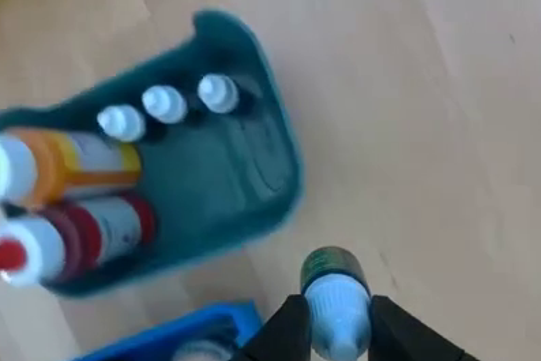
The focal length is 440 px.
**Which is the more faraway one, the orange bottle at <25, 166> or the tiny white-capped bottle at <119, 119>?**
tiny white-capped bottle

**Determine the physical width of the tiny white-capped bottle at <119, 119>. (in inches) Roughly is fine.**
1

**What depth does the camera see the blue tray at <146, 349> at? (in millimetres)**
253

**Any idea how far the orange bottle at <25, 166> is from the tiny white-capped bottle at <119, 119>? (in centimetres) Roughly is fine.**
5

